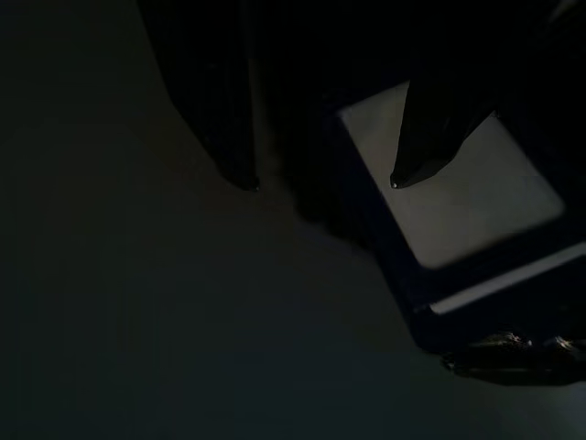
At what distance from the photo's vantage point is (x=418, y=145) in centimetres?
8.7

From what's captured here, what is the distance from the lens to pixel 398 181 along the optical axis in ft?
0.335

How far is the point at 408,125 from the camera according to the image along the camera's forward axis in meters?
0.089
